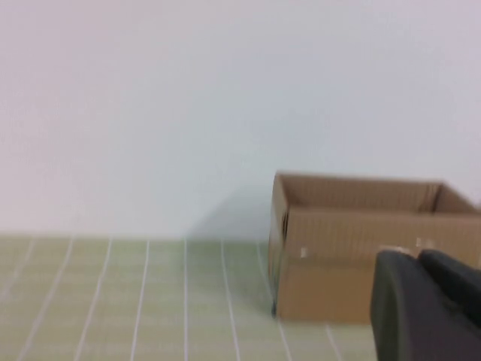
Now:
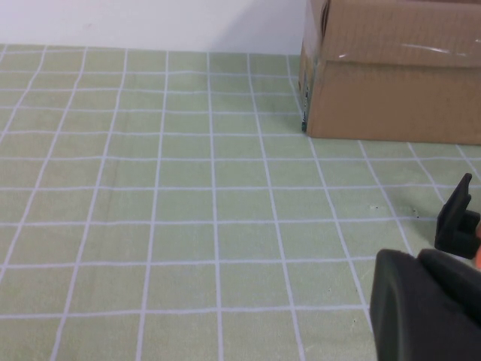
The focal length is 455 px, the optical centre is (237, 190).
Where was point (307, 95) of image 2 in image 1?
[274, 283]
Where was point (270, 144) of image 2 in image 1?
[242, 332]
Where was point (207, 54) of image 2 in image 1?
[184, 242]
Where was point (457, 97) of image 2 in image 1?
hidden
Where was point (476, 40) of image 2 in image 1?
[417, 238]
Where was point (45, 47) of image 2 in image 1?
[35, 237]
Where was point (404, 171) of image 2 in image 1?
[369, 359]
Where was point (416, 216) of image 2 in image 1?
out of view
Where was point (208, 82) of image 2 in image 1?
[184, 268]
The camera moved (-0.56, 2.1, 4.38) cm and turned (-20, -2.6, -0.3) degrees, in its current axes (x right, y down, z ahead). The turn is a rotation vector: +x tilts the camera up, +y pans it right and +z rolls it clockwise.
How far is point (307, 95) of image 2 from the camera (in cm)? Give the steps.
Same point in image 1: (274, 283)
Lens distortion: small
Corrected for the turn = (274, 283) rotated by (20, 2.6, 0.3) degrees = (295, 123)
Parallax in y = 123 - 95 = 28 px
Pixels from centre = 123 - 190 = -67 px
Depth = (focal length * move down - pixels from centre * move ahead) / parallax = (455 * 2.1 - (-67) * 4.38) / 28 = (955.5 - (-293.46)) / 28 = 1248.96 / 28 = 44.6 cm
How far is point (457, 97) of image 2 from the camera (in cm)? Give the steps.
Same point in image 1: hidden, so can't triangulate
Depth by eye: about 41.6 cm
